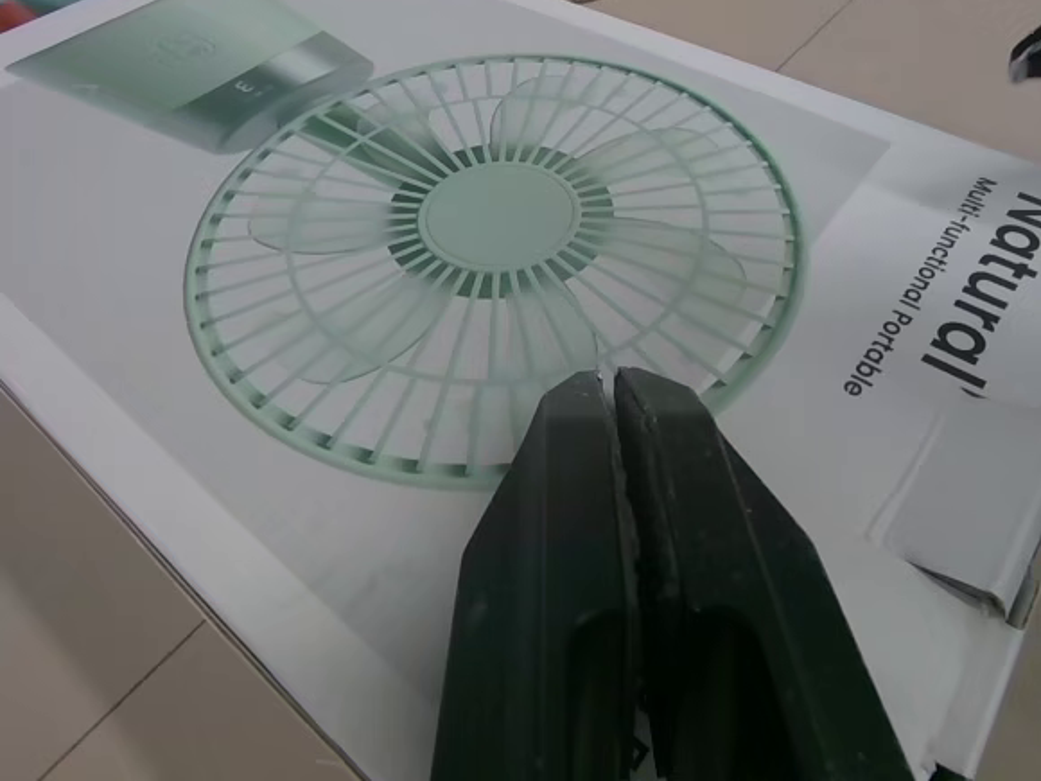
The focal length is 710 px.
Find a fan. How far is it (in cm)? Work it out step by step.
Pixel: (463, 234)
Edge pixels: (204, 359), (773, 165)
Size in pixels = √((773 − 204)² + (359 − 165)²) = 601 px
Real size ≈ 10.8 cm
Distance = focal length × real size ÷ size in pixels = 710 × 10.8 ÷ 601 = 12.8 cm
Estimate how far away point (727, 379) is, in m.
0.108
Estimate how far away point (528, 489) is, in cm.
7.2
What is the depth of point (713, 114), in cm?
15.0
